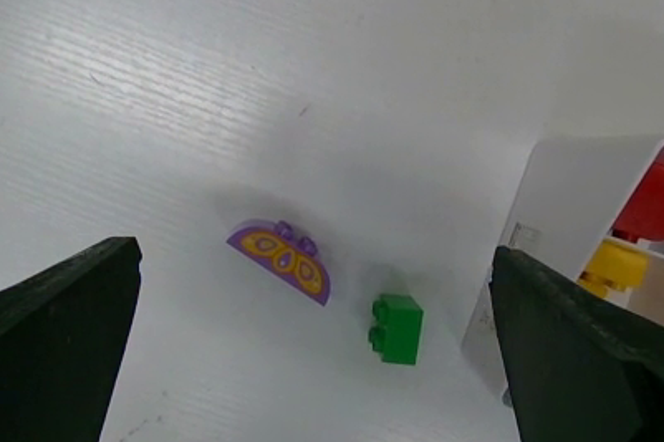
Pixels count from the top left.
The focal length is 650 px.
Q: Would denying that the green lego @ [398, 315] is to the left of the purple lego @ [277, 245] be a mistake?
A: no
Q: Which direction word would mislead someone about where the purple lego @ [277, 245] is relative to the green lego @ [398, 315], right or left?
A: right
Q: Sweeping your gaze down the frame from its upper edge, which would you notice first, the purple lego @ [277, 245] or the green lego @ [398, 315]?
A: the purple lego
